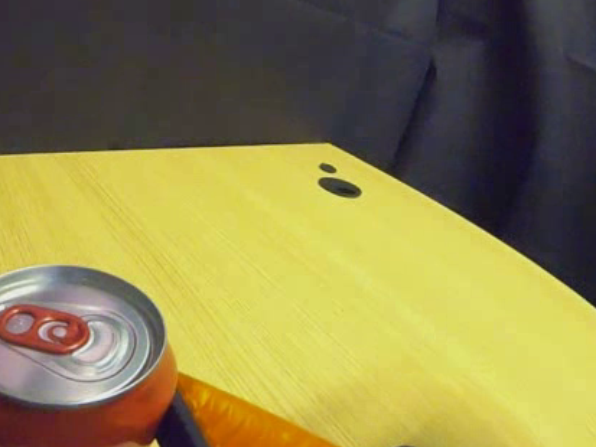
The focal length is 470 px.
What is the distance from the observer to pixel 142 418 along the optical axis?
0.104 m

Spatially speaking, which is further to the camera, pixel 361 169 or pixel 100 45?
pixel 361 169

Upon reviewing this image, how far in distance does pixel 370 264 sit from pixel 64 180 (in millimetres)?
302

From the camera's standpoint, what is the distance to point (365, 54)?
2.171 feet

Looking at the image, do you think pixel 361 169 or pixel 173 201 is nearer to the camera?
pixel 173 201

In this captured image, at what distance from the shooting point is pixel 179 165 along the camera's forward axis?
0.496 metres

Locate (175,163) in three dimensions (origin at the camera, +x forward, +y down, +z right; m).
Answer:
(0.497, -0.076, -0.136)

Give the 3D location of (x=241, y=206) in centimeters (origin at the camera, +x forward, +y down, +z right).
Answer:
(45.3, -1.8, -5.6)

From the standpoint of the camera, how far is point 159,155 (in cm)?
50.5

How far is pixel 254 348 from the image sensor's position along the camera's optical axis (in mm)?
285

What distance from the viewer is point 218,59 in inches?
19.08

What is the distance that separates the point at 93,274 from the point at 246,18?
450 mm

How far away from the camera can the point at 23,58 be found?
33.2 centimetres

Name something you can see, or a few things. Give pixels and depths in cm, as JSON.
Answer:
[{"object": "wooden desktop", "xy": [286, 273], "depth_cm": 37.5}, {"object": "red pop can", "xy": [55, 403], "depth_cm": 8.5}]

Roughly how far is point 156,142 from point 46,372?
1.481ft

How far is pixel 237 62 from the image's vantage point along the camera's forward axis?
506 mm

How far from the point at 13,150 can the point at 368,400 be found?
405mm

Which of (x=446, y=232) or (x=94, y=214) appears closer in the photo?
(x=94, y=214)
